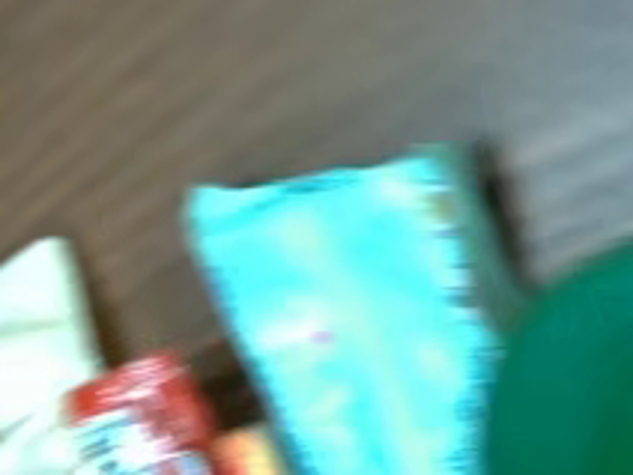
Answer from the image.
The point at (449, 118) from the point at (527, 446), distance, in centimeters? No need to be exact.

Around 11 centimeters

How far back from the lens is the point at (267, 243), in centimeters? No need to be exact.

Around 23 centimeters

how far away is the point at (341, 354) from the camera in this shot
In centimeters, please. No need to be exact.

Around 23 centimeters

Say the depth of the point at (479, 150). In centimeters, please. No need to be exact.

Around 24 centimeters

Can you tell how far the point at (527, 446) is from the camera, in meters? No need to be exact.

Around 0.15 meters

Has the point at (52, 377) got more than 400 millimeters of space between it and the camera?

No

